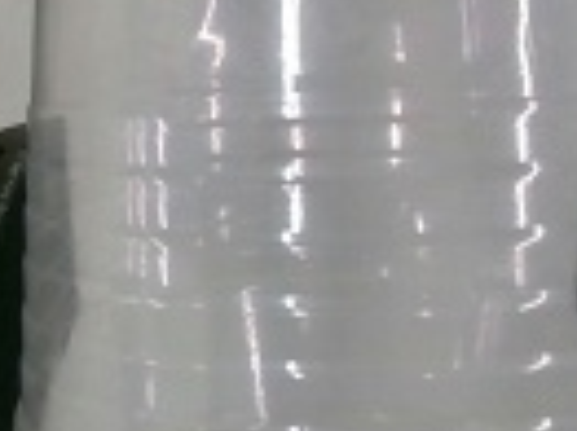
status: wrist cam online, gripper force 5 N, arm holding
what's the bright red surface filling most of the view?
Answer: It's grey, not red
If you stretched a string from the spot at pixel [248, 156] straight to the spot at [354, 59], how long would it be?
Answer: 0.7 inches
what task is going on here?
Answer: Can't tell, view is too close
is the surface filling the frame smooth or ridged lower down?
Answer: Ridged
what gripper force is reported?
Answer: 5 N
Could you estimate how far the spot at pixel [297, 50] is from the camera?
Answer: 4.6 inches
